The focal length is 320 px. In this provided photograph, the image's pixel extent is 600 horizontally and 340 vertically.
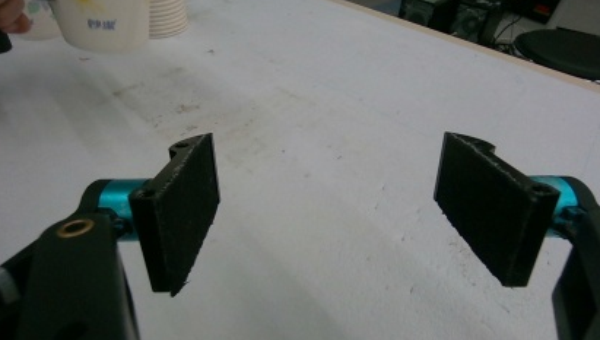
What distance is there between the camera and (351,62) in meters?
0.361

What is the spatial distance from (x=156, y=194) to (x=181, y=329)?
117mm

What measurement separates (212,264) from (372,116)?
18.9 centimetres

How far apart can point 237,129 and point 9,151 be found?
0.174m

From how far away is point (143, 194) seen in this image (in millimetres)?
71

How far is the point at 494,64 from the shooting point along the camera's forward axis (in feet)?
1.204

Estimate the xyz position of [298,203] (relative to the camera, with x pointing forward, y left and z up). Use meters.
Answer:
(0.216, 0.001, -0.023)

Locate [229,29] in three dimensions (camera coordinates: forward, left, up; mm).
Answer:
(415, 92, 184)

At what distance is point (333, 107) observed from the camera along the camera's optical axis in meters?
0.296

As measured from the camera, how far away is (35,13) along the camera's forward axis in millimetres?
365

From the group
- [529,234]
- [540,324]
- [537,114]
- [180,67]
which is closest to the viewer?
[529,234]

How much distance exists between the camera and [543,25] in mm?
2189

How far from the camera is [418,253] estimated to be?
0.191 meters

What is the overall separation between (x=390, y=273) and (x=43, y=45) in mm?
446

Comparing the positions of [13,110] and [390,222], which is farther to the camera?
[13,110]

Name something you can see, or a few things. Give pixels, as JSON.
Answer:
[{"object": "held cup", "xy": [108, 21]}]

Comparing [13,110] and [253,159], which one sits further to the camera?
[13,110]

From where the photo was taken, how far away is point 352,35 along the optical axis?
0.414 m
